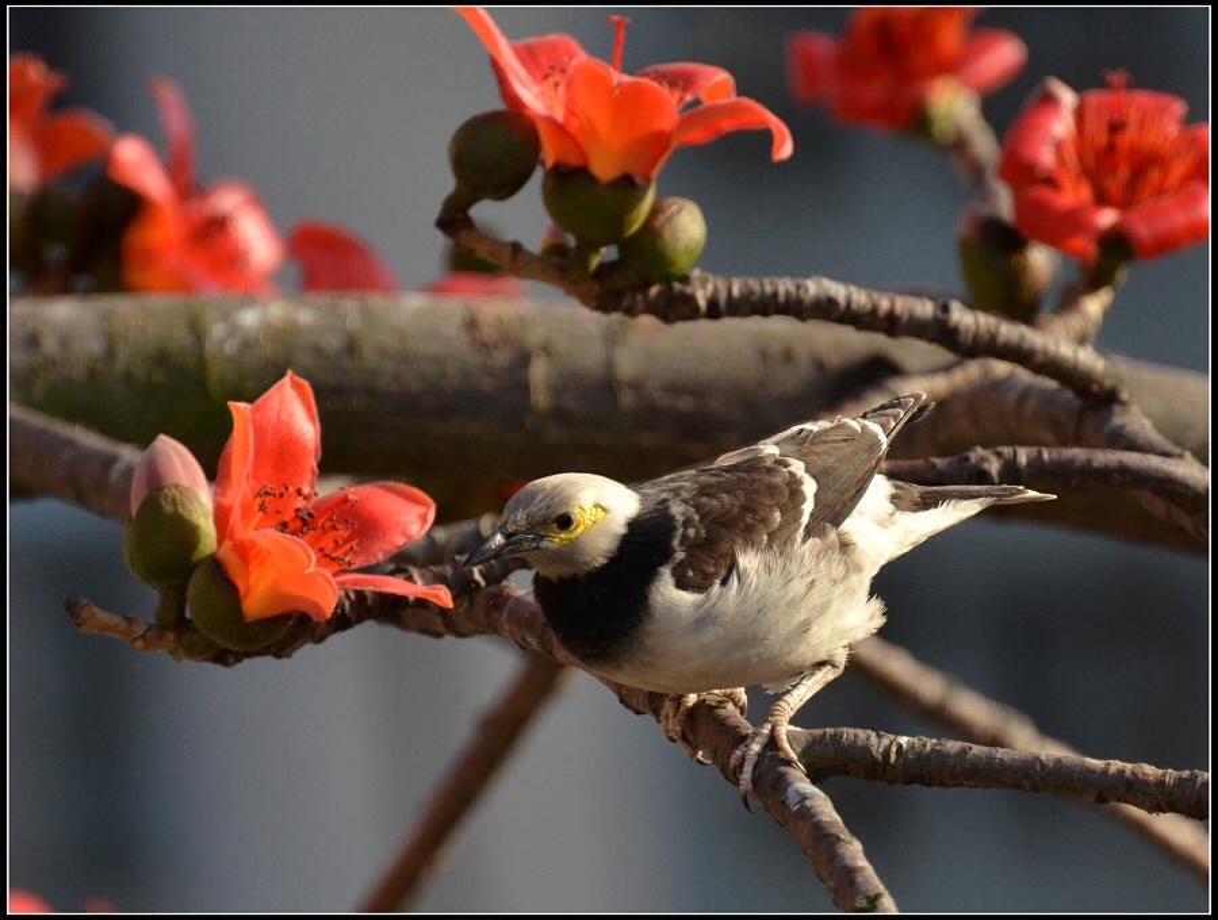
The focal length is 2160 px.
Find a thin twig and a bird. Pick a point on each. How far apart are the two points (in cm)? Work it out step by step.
Thin twig: at (781, 800), depth ≈ 81.3 cm
Bird: at (732, 563), depth ≈ 93.4 cm
Offset in the image plane ≈ 8.4 cm
Depth offset = 93.4 - 81.3 = 12.1 cm
Straight-line distance = √(offset in the image plane² + depth offset²) = √(8.4² + 12.1²) = 14.7 cm
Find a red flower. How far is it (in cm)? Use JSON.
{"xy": [302, 524], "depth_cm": 90.0}
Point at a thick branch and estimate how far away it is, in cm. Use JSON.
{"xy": [531, 403], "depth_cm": 124.6}
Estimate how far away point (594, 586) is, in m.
0.920
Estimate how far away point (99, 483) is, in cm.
103.2
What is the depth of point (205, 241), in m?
1.367
